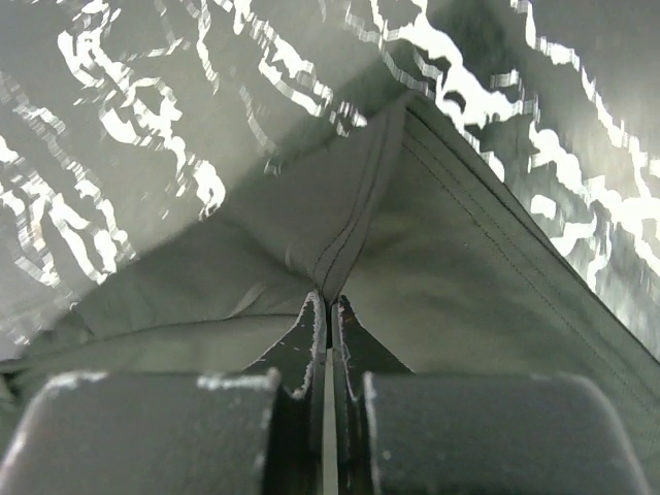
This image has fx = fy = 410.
Which lies at the greater depth: the spot at pixel (x=474, y=131) or the spot at pixel (x=265, y=407)?
Answer:
the spot at pixel (x=474, y=131)
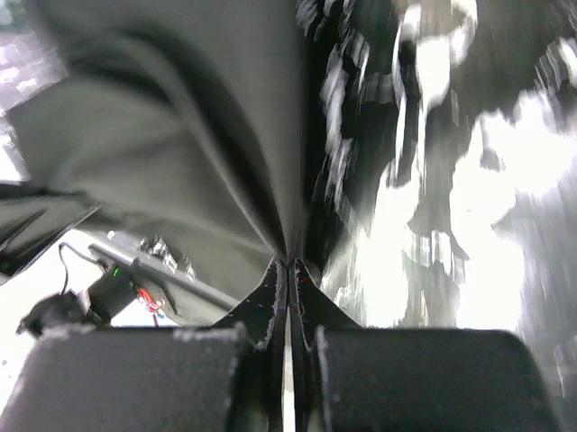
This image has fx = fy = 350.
Which lies at the greater depth: the spot at pixel (x=241, y=154) or the spot at pixel (x=62, y=109)?
Answer:
the spot at pixel (x=62, y=109)
